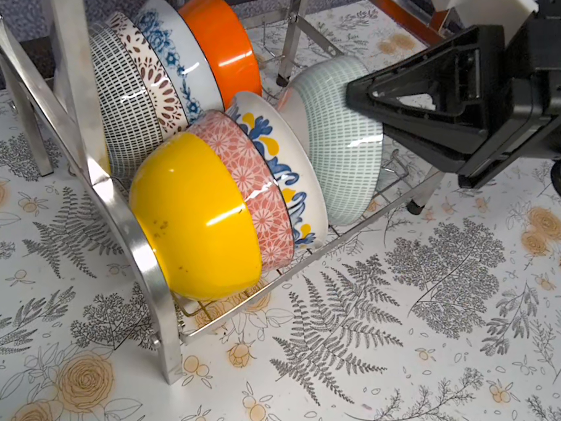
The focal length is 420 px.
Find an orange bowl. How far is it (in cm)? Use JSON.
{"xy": [215, 24], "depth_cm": 31.8}
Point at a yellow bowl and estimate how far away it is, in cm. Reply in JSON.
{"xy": [190, 209], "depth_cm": 24.0}
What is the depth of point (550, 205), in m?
0.501
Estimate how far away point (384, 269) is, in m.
0.407
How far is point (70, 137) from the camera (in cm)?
23.9
